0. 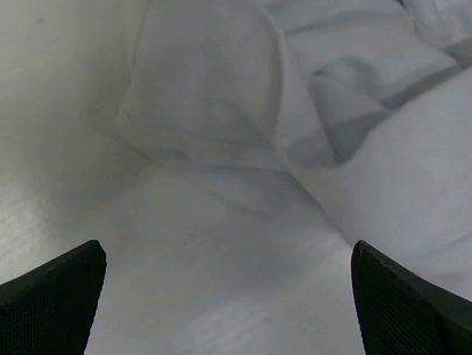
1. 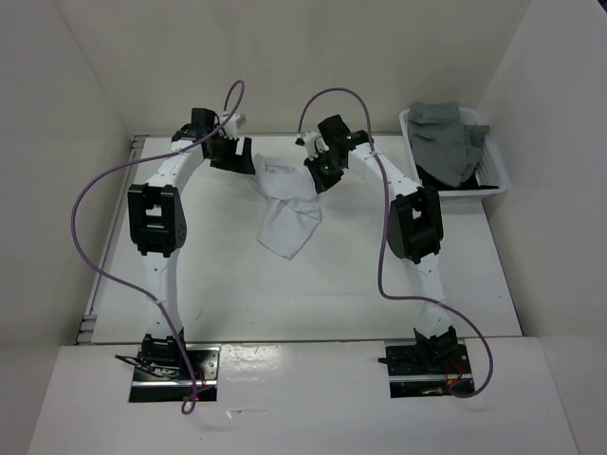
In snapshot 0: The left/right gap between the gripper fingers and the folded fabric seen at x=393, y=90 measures 77 mm right.
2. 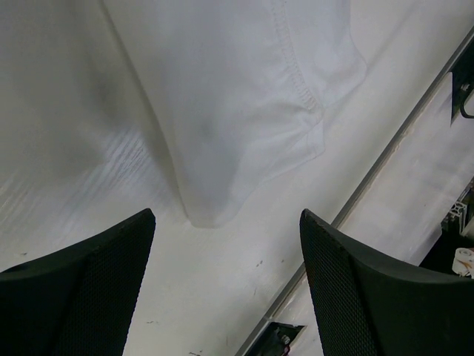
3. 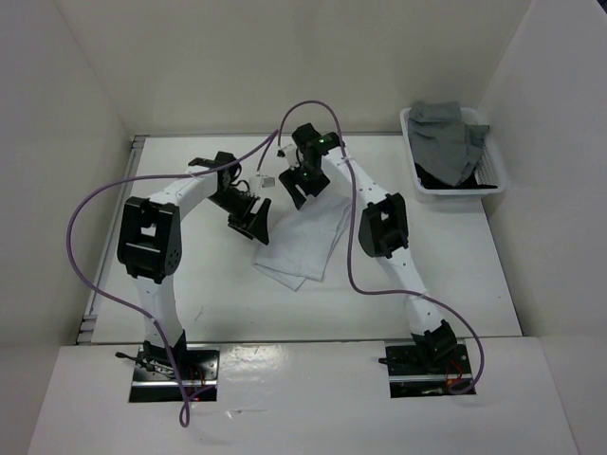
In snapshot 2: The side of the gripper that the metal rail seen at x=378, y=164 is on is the right.
